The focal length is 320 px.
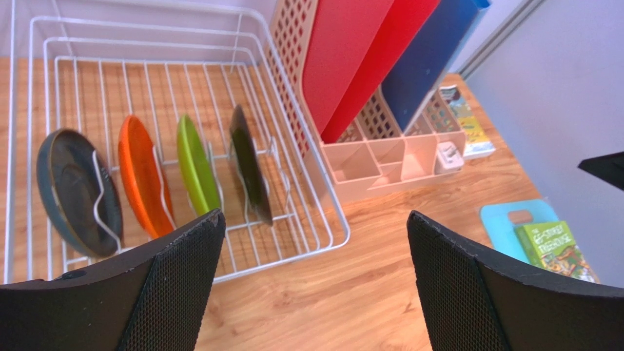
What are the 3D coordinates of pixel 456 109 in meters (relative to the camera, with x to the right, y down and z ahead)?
(0.337, -0.165, 0.756)

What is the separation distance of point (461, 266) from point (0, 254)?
0.452m

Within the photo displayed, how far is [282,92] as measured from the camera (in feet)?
1.815

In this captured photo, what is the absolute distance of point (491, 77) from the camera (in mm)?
850

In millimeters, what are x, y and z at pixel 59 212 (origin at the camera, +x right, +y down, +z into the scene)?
(-218, 29, 266)

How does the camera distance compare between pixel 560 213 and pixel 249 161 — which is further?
pixel 560 213

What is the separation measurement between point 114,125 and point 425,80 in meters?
0.452

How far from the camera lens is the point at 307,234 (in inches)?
18.88

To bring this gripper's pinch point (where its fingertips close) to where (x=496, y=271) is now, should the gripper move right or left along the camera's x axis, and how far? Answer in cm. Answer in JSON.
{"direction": "right", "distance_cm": 4.5}

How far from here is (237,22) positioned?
537 mm

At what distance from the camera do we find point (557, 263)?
0.619m

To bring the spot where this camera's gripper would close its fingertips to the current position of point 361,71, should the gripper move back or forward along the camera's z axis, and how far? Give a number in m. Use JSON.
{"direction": "forward", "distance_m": 0.216}

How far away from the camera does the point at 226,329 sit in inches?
14.86

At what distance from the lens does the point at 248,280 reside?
1.362 feet

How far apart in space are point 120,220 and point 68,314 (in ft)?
1.240

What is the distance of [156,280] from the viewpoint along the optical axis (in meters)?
0.087

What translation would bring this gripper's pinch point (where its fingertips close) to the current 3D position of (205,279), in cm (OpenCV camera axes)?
(-4.3, 2.1, -2.5)

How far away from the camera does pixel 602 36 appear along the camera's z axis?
65.6 cm

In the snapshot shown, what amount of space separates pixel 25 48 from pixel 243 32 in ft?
1.027

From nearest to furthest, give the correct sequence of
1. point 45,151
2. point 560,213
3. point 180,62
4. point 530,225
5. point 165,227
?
point 45,151
point 165,227
point 180,62
point 530,225
point 560,213

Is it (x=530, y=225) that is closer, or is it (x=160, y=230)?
(x=160, y=230)

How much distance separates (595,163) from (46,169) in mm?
593

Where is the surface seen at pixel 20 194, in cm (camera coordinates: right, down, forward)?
(-34.7, 1.8, 36.7)

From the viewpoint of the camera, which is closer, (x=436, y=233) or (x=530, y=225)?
(x=436, y=233)

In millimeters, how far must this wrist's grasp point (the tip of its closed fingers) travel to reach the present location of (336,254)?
347

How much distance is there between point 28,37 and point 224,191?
0.346 metres

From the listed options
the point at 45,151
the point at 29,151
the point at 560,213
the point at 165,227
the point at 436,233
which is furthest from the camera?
the point at 560,213
